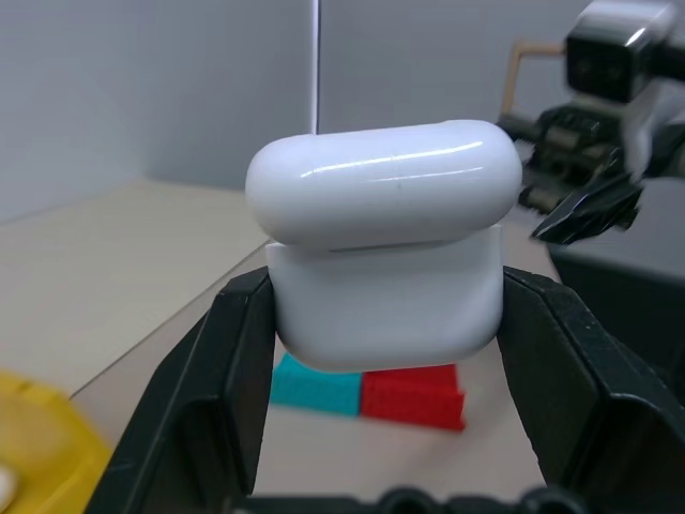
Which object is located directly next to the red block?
A teal block is directly next to the red block.
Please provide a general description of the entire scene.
A black two-fingered gripper holds a glossy white case with rounded edges above a light-coloured surface. Behind it are a teal block and a red block, with part of a yellow object at the lower left. Another robotic gripper or arm appears blurred at the upper right, in front of grey walls.
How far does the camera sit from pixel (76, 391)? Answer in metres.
0.305 m
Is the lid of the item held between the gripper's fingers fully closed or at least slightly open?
The lid is slightly open.
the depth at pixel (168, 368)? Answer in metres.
0.065 m
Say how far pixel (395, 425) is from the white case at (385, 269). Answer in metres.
0.233 m
